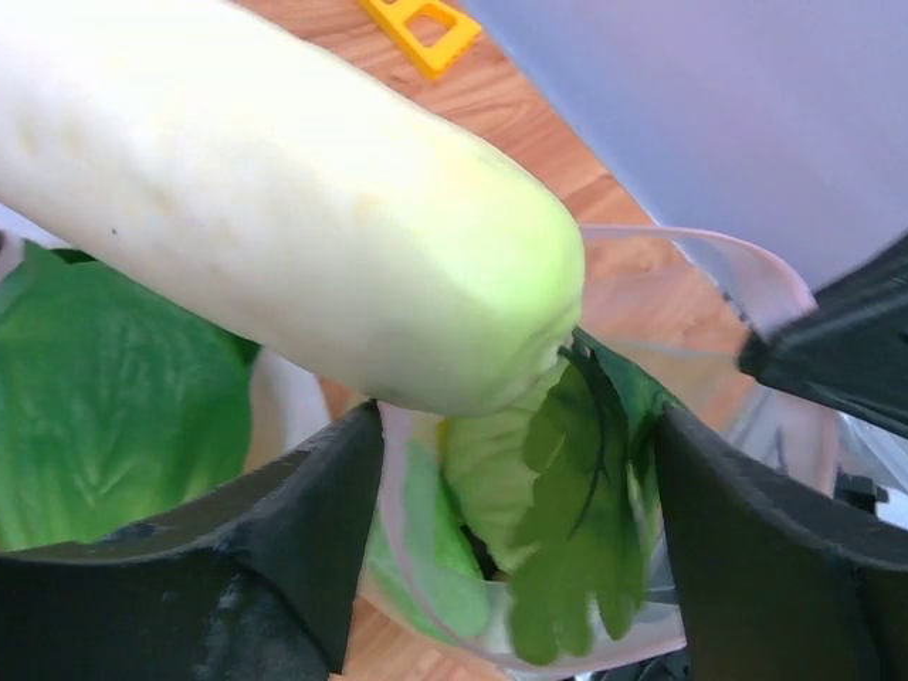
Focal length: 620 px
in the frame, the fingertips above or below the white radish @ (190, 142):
below
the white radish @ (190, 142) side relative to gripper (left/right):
left
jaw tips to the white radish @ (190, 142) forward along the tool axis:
1.7 centimeters
